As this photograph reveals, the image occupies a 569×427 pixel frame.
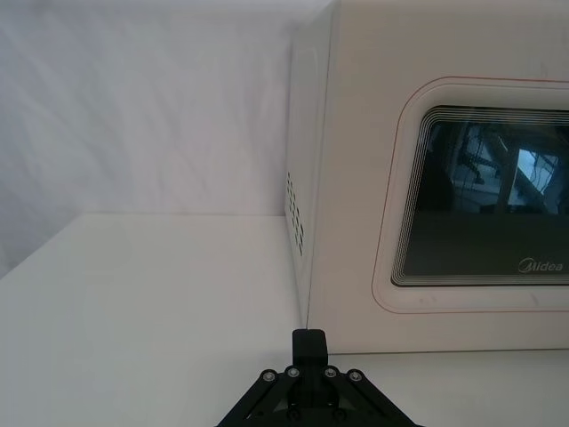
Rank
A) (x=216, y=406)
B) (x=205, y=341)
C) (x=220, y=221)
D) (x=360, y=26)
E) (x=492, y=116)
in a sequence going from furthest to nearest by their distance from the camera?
(x=220, y=221) > (x=205, y=341) > (x=216, y=406) > (x=492, y=116) > (x=360, y=26)

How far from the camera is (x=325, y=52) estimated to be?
197 millimetres

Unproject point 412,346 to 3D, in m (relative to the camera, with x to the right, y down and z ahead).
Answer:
(0.098, 0.104, 0.275)

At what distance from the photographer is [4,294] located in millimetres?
343

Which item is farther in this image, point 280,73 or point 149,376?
point 280,73

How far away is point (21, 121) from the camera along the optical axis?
1.548 feet

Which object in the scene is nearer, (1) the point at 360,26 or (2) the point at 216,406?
(1) the point at 360,26

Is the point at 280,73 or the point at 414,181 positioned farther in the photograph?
the point at 280,73

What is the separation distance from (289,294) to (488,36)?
28.0 centimetres

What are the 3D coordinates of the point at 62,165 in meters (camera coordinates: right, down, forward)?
(-0.323, -0.070, 0.503)

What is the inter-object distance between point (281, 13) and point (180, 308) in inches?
14.37

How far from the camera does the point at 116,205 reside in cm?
53.4

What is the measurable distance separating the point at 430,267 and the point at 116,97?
441 mm

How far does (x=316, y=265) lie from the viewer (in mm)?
239

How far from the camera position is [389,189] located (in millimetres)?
217

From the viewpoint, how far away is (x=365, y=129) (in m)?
0.20

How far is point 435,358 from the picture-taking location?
11.03 inches

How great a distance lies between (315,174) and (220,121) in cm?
30.6

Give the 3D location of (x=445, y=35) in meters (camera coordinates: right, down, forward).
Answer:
(0.081, -0.092, 0.179)

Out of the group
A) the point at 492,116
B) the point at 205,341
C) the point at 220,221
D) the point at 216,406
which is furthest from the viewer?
the point at 220,221

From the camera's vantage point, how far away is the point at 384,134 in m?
0.20

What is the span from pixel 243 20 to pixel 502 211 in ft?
1.21

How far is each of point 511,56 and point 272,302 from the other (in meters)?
0.28
